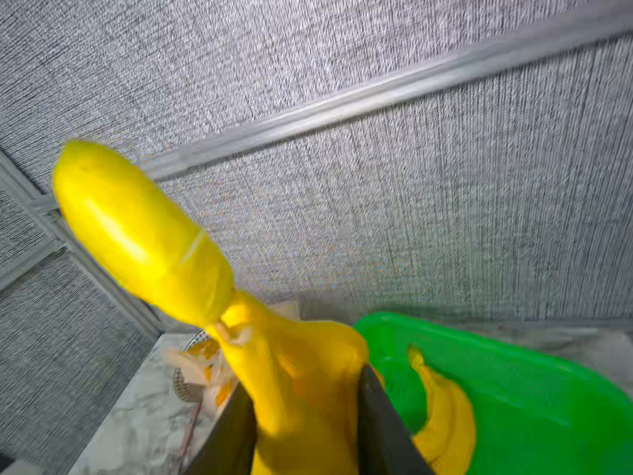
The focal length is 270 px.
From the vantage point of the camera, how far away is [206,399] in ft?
1.322

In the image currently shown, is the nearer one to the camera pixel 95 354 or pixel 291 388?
pixel 291 388

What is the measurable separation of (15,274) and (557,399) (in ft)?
3.467

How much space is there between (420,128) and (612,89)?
0.214 metres

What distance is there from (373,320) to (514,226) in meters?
0.287

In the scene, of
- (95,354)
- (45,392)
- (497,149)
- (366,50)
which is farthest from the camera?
(95,354)

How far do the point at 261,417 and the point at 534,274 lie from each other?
0.591 meters

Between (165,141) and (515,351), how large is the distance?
2.212 feet

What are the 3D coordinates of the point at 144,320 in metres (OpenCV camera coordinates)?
(-0.568, 0.255, 0.866)

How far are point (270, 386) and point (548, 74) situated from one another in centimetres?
44.9

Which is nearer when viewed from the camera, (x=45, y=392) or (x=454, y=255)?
(x=454, y=255)

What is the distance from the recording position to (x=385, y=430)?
0.067 m

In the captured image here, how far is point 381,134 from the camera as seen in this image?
1.341ft

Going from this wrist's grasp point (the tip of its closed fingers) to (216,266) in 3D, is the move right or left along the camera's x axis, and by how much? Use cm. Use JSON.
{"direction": "left", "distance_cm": 2.5}

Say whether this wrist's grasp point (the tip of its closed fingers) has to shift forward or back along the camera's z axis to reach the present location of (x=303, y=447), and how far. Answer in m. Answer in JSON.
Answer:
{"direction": "back", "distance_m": 0.022}

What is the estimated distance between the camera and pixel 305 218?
0.534m

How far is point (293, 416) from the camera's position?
0.073 meters

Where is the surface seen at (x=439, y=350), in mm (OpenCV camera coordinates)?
(220, 188, 486)

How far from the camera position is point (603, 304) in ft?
1.637

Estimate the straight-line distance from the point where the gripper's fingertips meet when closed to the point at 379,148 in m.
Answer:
0.387

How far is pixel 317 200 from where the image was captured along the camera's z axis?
0.503 meters

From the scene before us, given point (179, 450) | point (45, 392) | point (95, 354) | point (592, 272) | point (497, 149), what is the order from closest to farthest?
1. point (497, 149)
2. point (592, 272)
3. point (179, 450)
4. point (45, 392)
5. point (95, 354)

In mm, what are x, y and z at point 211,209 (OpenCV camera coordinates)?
(-231, -59, 573)

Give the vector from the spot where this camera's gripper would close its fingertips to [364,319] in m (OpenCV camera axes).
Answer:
(0.098, 0.104, 0.443)

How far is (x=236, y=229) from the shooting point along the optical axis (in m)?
0.593

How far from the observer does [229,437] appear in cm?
6.5

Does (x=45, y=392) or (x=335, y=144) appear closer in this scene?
(x=335, y=144)
